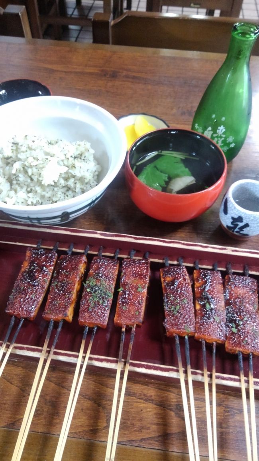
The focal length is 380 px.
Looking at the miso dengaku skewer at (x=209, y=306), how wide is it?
about 2.9 cm
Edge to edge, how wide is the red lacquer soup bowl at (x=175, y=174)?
about 11.2 cm
